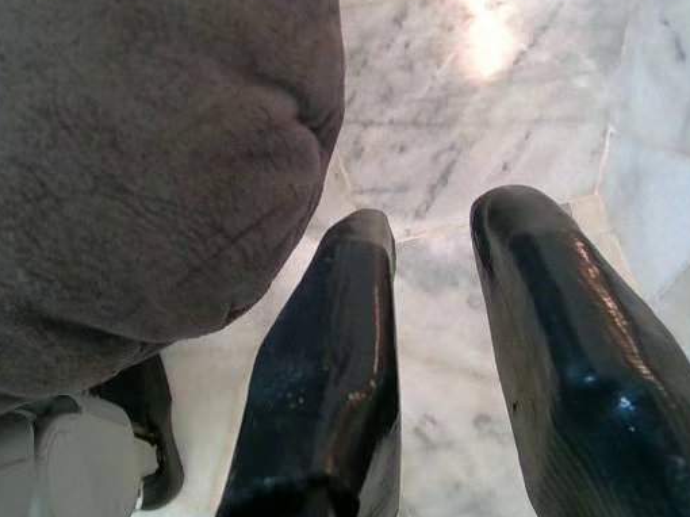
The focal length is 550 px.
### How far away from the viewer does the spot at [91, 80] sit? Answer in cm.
9.1 cm

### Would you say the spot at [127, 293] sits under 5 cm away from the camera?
no

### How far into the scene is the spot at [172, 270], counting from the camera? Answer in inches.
4.1 in

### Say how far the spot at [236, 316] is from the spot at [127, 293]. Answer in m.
0.037 m

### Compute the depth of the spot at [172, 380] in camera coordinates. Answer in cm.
63.6 cm

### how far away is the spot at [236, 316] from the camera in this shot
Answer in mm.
137 mm

